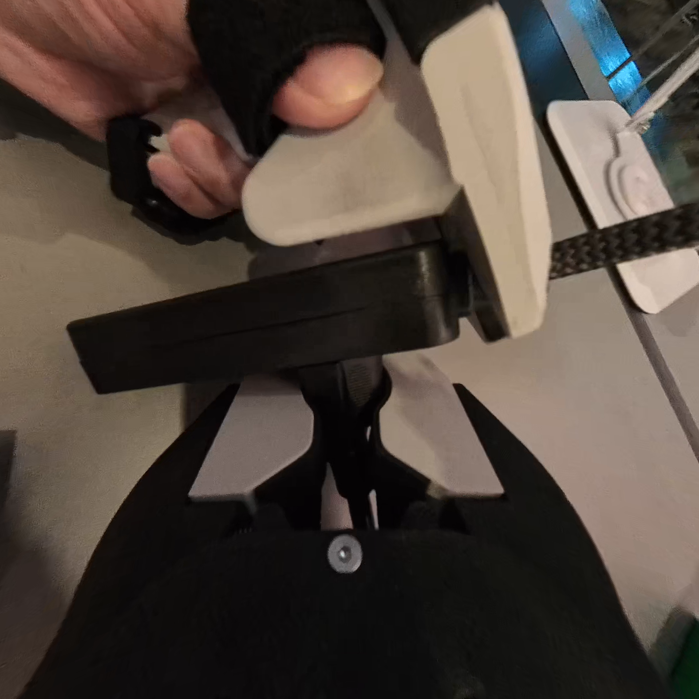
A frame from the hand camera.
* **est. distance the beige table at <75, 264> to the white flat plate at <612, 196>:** 16.7 inches
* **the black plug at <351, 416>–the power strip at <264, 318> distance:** 1.6 inches
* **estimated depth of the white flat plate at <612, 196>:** 11.4 inches
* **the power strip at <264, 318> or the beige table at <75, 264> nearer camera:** the power strip
